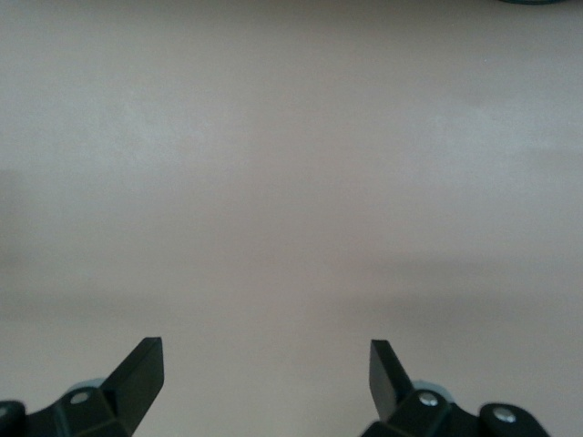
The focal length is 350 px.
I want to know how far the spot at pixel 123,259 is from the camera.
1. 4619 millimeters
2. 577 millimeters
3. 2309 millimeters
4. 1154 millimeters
2.
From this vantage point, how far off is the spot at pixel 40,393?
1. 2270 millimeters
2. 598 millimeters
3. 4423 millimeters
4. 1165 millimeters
2.
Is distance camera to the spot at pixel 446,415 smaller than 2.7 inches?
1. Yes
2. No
2.
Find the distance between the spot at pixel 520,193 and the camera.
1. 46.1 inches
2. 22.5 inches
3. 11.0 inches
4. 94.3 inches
2.
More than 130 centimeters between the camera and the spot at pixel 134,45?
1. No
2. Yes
1.
